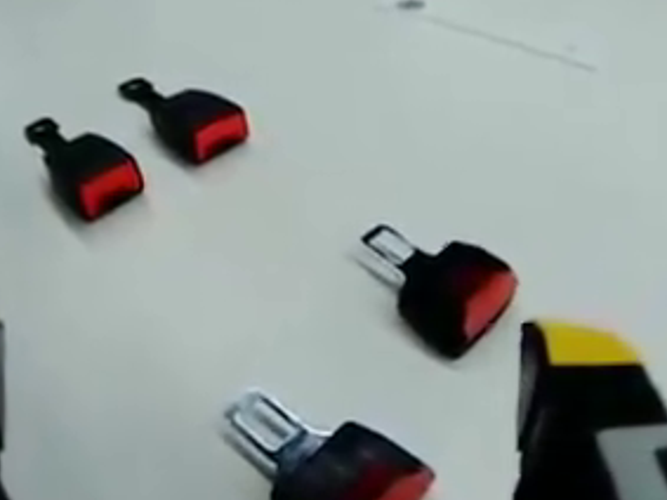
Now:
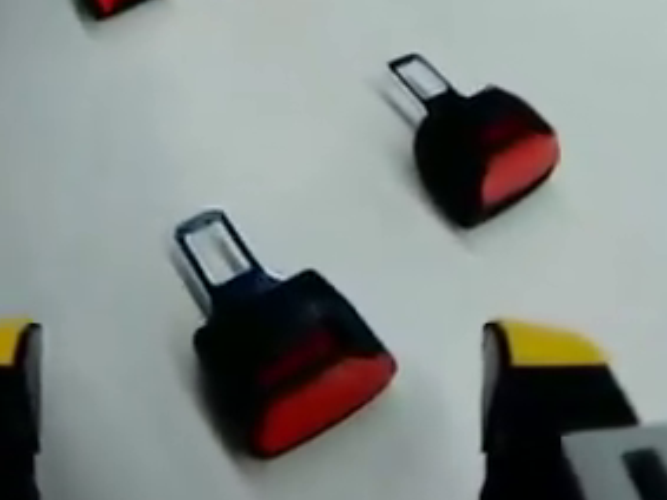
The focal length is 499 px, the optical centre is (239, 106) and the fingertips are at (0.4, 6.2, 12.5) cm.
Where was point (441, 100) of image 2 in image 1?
[413, 262]
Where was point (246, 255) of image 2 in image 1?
[290, 423]
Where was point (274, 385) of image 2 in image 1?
out of view
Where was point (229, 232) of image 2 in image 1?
[271, 407]
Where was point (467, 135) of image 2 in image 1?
[442, 287]
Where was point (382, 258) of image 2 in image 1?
[396, 397]
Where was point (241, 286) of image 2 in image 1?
[294, 448]
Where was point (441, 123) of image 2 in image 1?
[418, 282]
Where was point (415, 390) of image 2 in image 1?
[450, 494]
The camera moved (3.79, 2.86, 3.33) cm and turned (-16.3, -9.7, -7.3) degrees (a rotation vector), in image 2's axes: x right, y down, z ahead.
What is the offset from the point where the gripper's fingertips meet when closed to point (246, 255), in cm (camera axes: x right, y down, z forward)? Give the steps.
Match in image 1: (290, 423)
Lens distortion: large, but it mostly cancels out here
With the camera's turn undone = (290, 423) rotated by (16.3, 9.7, 7.3) degrees = (337, 264)
Parallax in x = 337 - 246 = 91 px
Pixels from centre = 337 - 239 = 98 px
Depth = (focal length · move right - pixels from centre · move ahead) / parallax = (499 · 3.79 - 98 · 3.33) / 91 = (1891.21 - 326.34) / 91 = 1564.87 / 91 = 17.2 cm
Right of the camera ≈ 0.2 cm
Down from the camera ≈ 5.3 cm
Offset = (right, down, depth) - fingertips = (0.2, 5.3, 17.2) - (0.4, 6.2, 12.5) = (-0.2, -0.9, 4.7) cm
Between the fingers? no
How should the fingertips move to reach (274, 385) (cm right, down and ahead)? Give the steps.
Match in image 1: out of view, so can't triangulate
Estimated depth ≈ 11.8 cm
Right of the camera ≈ 0.9 cm
Down from the camera ≈ 7.4 cm
Offset = (right, down, depth) - fingertips = (0.9, 7.4, 11.8) - (0.4, 6.2, 12.5) = (0.5, 1.2, -0.7) cm
Between the fingers? maybe
